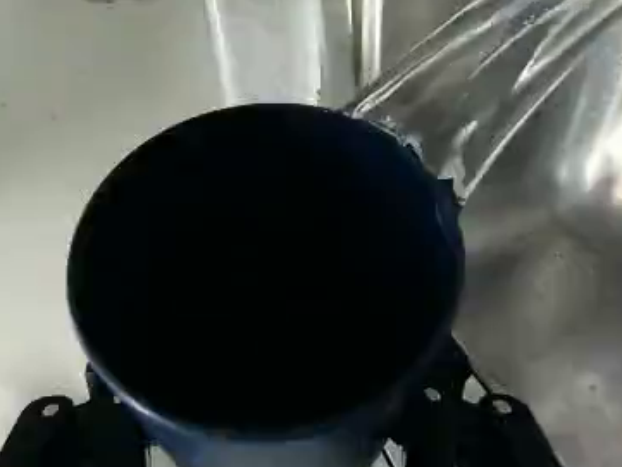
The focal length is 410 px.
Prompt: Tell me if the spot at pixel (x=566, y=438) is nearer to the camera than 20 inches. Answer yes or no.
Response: Yes

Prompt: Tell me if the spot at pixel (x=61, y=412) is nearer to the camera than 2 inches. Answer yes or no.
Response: No

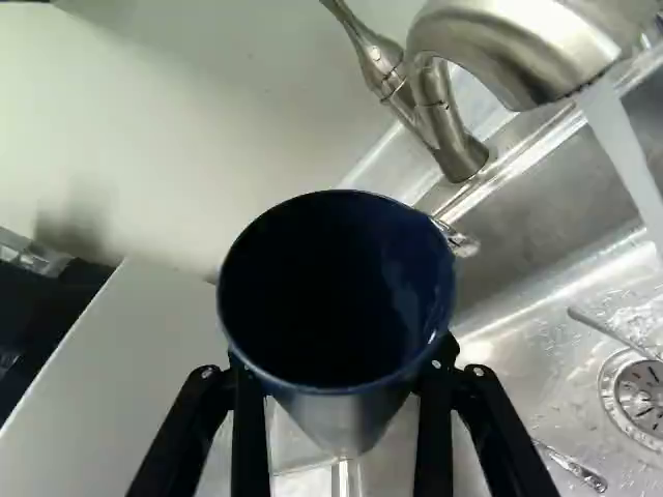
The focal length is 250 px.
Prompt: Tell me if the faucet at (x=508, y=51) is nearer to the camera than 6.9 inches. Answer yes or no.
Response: Yes

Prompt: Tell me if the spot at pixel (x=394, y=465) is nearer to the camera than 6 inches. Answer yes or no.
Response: No

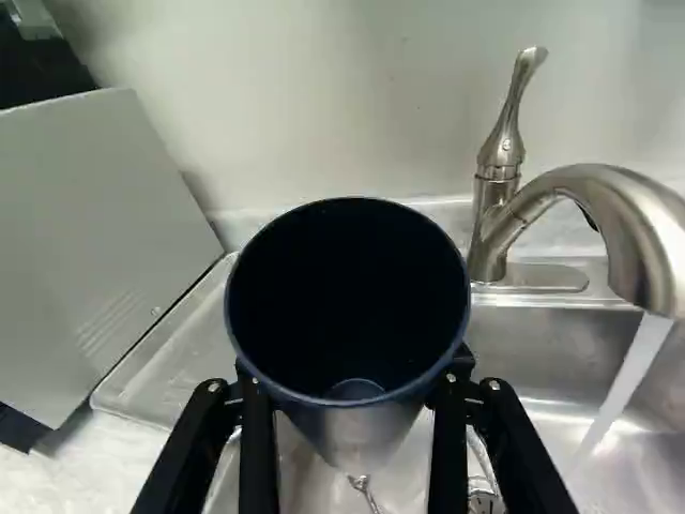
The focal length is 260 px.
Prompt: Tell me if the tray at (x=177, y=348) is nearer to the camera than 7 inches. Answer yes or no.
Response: No

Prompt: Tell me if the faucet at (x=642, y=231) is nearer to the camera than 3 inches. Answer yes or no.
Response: No

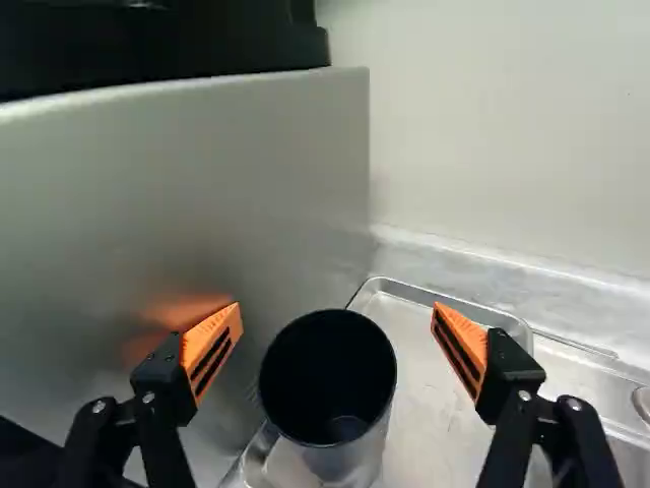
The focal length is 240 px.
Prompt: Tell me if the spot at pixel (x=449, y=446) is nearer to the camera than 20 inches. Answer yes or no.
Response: Yes

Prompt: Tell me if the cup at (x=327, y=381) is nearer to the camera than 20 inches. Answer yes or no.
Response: Yes

